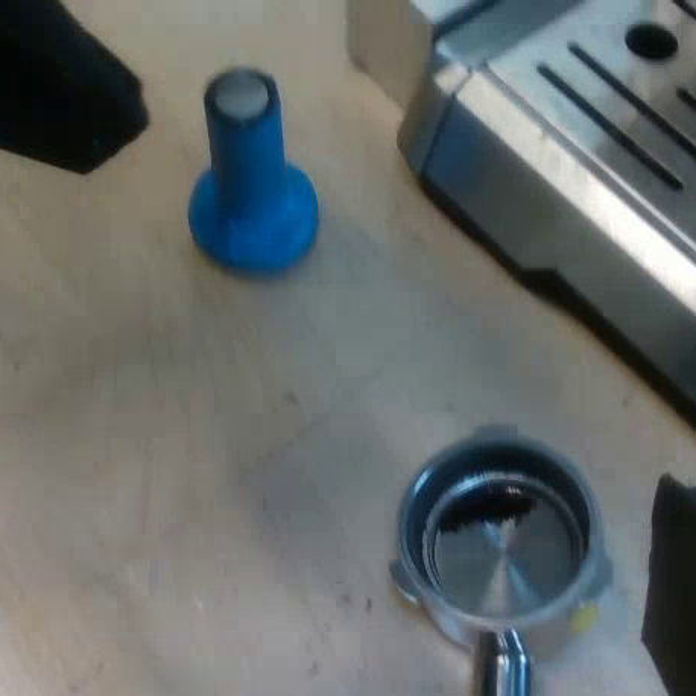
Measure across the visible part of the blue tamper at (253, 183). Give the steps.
True size ≈ 7.7 cm
Endpoints: (253, 69), (253, 274)
Size in the image = 274 - 69 = 205 px
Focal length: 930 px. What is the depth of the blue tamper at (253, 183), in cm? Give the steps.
Depth = focal length · true size / size in the image = 930 · 7.7 / 205 = 34.9 cm
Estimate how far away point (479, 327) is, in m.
0.346
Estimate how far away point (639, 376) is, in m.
0.335
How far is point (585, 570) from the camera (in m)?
0.269
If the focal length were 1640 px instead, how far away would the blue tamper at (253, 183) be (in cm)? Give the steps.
Depth = focal length · true size / size in the image = 1640 · 7.7 / 205 = 61.6 cm
